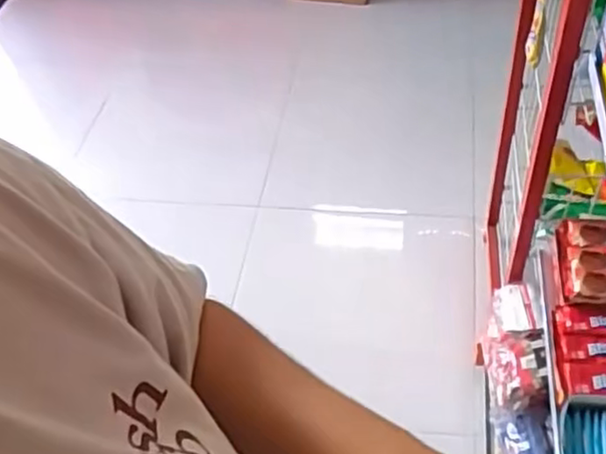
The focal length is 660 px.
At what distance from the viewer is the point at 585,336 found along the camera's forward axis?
0.910 meters

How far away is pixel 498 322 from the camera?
1209 mm

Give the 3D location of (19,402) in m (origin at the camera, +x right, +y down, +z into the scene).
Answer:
(-0.091, 0.057, 0.228)

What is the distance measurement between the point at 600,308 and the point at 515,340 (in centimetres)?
23.7

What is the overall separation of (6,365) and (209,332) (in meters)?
0.209

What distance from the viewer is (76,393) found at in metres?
0.251

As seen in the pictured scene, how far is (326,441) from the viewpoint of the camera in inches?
13.93

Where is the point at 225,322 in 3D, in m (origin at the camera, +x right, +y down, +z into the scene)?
(-0.049, 0.062, 0.441)

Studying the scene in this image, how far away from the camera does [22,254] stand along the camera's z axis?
240 mm

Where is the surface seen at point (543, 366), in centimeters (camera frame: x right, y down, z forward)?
(41.7, 24.2, 110.4)

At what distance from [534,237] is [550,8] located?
16.63 inches

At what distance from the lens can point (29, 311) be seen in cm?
23.9

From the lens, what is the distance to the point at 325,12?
8.402 feet

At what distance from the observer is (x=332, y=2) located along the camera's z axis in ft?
8.272

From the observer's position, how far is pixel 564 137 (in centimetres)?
117.9
